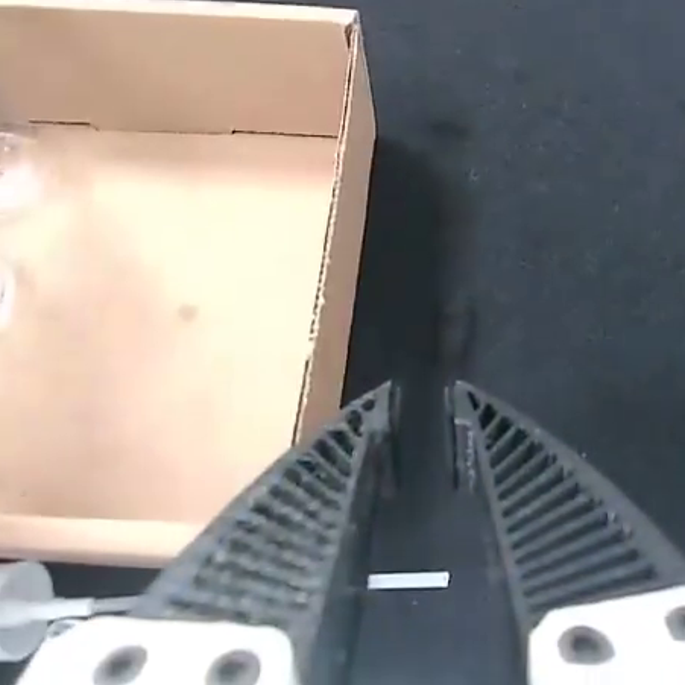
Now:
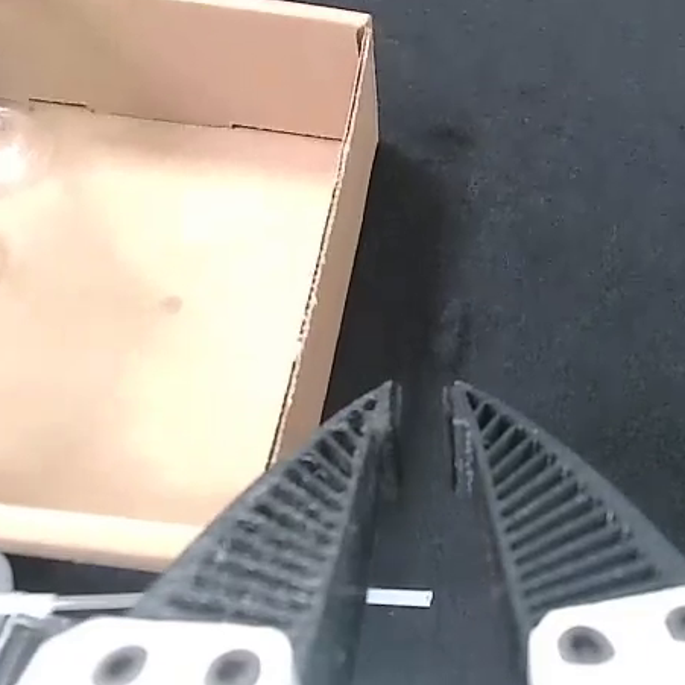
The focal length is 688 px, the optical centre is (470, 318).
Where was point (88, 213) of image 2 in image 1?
[100, 229]
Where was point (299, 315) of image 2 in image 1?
[308, 315]
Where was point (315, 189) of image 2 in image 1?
[315, 189]
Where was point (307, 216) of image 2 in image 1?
[310, 217]
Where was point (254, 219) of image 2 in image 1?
[259, 224]
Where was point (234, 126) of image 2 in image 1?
[234, 132]
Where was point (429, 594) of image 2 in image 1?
[446, 575]
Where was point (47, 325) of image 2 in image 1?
[69, 341]
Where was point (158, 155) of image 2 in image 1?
[163, 167]
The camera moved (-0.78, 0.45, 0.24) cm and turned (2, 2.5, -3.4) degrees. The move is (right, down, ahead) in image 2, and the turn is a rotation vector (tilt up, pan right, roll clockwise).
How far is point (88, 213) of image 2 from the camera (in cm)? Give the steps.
Match in image 1: (100, 229)
Lens distortion: small
With the camera's turn undone = (100, 229) rotated by (-2, -2.5, 3.4) degrees = (68, 228)
Shift in x = 68 − 88 = -20 px
Pixels from centre = 68 − 470 = -402 px
Depth = (focal length × move right − pixels from centre × move ahead) / shift = (688 × (-0.78) − (-402) × 0.24) / (-20) = (-536.64 − (-96.48)) / (-20) = -440.16 / (-20) = 22.0 cm
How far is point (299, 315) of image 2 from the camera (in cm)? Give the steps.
Match in image 1: (308, 315)
Lens distortion: small
With the camera's turn undone = (308, 315) rotated by (-2, -2.5, 3.4) degrees = (276, 329)
Shift in x = 276 − 299 = -23 px
Pixels from centre = 276 − 470 = -194 px
Depth = (focal length × move right − pixels from centre × move ahead) / shift = (688 × (-0.78) − (-194) × 0.24) / (-23) = (-536.64 − (-46.56)) / (-23) = -490.08 / (-23) = 21.3 cm
